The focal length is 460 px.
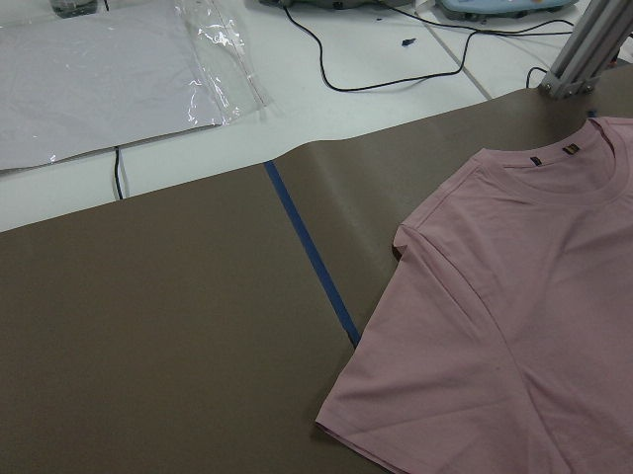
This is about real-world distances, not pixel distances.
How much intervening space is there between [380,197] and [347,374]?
185 millimetres

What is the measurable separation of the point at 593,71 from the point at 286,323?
18.78 inches

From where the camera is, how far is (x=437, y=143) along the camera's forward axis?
1.699ft

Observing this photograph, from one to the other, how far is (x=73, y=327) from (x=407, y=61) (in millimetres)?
636

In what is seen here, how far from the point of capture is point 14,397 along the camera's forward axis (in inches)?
13.53

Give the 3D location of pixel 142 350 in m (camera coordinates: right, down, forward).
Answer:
(-0.140, 0.089, 0.371)

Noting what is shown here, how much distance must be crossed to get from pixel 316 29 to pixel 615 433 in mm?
704

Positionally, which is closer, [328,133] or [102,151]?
[102,151]

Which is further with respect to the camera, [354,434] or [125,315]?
[125,315]

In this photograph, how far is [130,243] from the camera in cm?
42.0

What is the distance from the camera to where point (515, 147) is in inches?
20.66

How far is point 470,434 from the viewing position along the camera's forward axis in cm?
35.6

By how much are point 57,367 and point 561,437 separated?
1.306 feet

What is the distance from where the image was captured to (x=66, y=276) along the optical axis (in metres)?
0.398

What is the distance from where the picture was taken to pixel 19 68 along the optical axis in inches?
26.02

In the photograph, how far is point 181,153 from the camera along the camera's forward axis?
0.612 meters

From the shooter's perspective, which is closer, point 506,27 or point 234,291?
point 234,291

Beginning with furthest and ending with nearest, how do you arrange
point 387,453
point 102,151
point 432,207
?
point 102,151 → point 432,207 → point 387,453

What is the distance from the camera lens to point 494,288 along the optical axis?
0.425 m

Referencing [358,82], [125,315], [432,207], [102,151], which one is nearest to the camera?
[125,315]

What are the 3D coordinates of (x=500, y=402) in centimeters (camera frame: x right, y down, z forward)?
(14.9, 13.2, 37.1)

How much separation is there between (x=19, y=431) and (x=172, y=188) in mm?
239

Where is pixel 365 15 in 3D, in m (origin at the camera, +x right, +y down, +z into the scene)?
(0.086, -0.400, 0.818)
